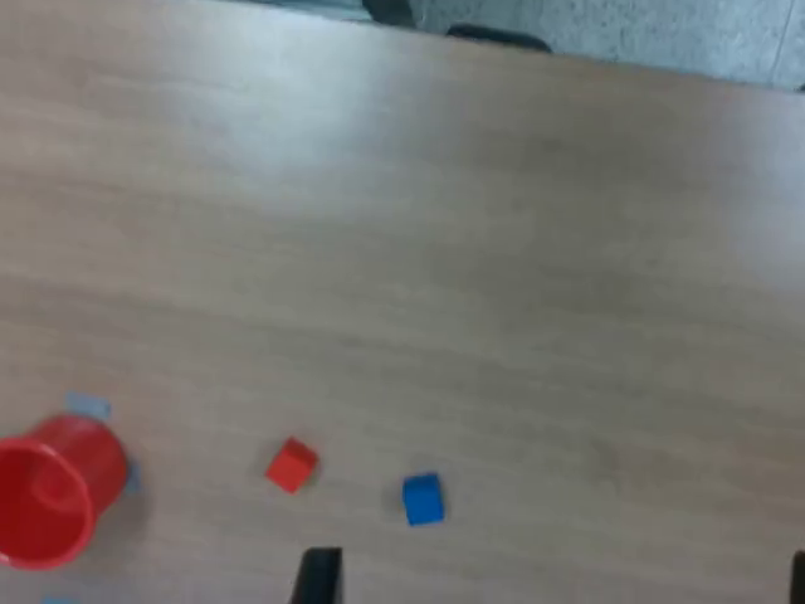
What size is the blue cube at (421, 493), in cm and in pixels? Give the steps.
Physical size ≈ 3.2 cm
Endpoints: (419, 476), (426, 522)
Size in the image = √((426 - 419)² + (522 - 476)²) = 47 px
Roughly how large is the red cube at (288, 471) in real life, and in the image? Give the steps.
Physical size ≈ 3.2 cm
Endpoints: (279, 485), (306, 447)
Size in the image = √((306 - 279)² + (485 - 447)²) = 47 px
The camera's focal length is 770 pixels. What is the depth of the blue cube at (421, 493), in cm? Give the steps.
Depth = focal length · physical size / size in the image = 770 · 3.2 / 47 = 52.4 cm
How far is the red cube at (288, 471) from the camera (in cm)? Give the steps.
Depth = focal length · physical size / size in the image = 770 · 3.2 / 47 = 52.4 cm
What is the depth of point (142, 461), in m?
0.576
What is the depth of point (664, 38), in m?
1.132
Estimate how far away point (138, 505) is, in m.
0.584
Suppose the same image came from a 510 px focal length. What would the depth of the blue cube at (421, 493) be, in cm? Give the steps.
Depth = focal length · physical size / size in the image = 510 · 3.2 / 47 = 34.7 cm
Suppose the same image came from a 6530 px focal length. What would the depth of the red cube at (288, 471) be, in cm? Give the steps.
Depth = focal length · physical size / size in the image = 6530 · 3.2 / 47 = 444.6 cm
